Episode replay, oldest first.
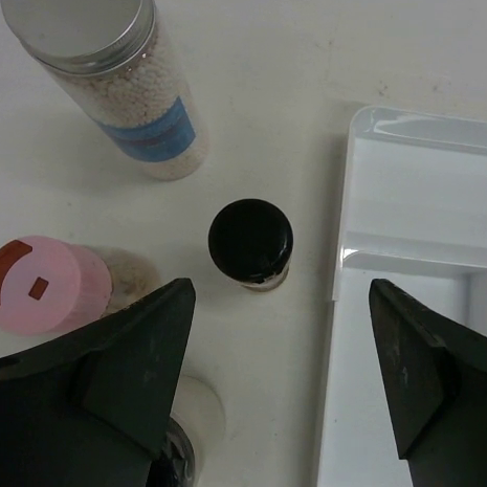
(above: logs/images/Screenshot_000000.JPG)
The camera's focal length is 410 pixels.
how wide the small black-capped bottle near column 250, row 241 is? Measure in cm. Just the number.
4.0

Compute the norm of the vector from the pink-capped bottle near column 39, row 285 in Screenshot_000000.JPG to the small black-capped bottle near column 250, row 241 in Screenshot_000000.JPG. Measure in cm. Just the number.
9.8

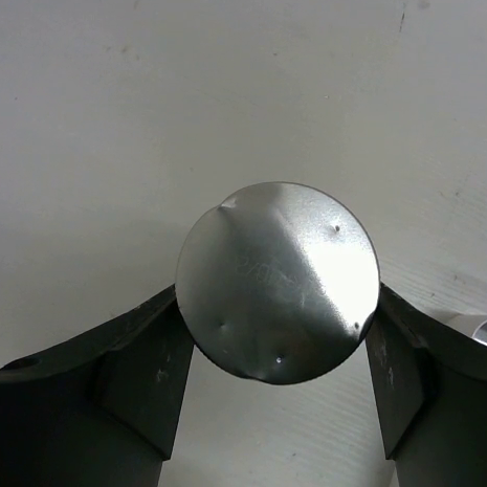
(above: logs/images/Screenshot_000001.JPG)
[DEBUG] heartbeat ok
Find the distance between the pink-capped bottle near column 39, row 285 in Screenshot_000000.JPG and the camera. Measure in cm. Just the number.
18.4

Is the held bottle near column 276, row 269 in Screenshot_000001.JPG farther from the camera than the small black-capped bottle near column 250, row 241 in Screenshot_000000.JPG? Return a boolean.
false

